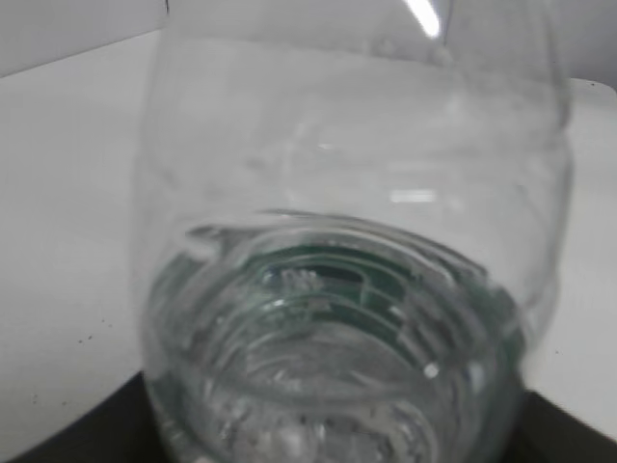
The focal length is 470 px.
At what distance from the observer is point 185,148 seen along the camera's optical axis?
0.33 m

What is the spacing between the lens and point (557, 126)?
40.7 centimetres

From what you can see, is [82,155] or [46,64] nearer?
[82,155]

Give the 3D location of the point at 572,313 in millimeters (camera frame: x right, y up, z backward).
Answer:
(121, -45, -220)

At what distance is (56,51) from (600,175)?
51.0 cm

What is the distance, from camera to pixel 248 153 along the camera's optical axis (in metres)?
0.33

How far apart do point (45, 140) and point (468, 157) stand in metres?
0.30

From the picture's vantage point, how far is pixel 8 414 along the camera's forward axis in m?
0.16

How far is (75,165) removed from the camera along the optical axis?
1.000ft

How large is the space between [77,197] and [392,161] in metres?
0.21

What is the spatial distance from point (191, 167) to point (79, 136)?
3.72 inches

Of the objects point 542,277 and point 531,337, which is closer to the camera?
point 531,337

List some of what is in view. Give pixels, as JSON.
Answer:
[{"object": "bottle", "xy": [348, 288]}]

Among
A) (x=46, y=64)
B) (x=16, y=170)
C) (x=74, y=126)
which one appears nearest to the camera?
(x=16, y=170)

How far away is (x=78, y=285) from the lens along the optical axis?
0.21 metres

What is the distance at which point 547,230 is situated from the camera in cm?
28.1

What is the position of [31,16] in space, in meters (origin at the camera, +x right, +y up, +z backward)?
(-0.265, 0.190, -0.456)

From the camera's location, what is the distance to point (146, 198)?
0.923 feet
